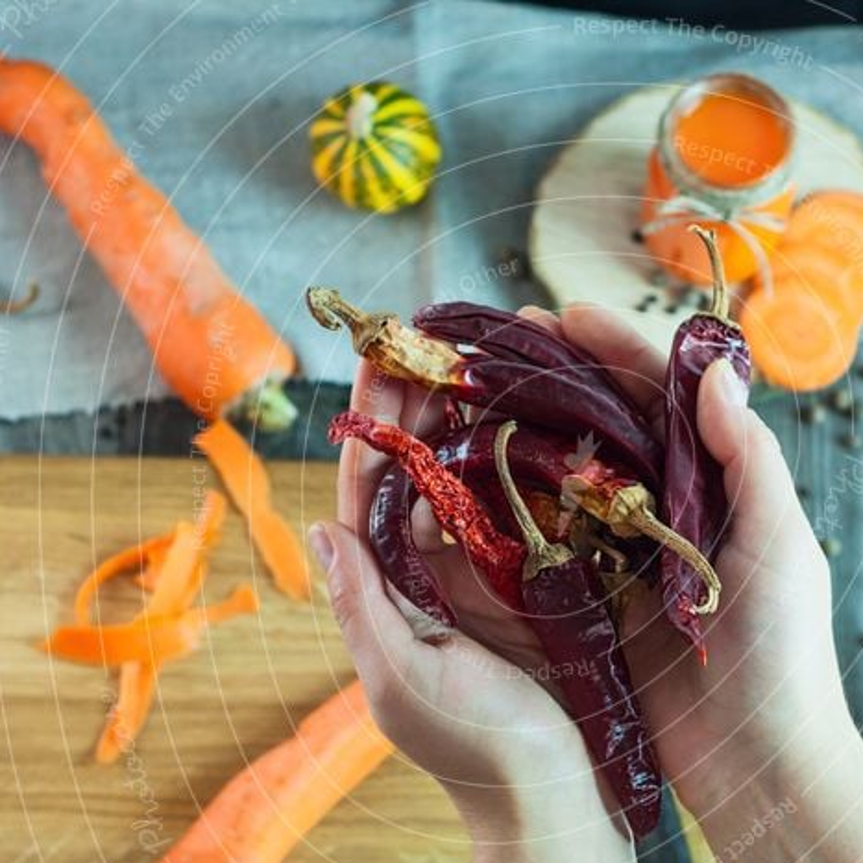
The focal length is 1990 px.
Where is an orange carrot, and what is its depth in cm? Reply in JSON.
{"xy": [141, 248], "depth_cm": 80.1}
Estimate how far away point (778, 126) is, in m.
0.787
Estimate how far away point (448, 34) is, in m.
0.834
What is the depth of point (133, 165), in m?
0.811
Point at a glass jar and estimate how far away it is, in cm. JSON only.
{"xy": [719, 178], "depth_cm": 78.4}
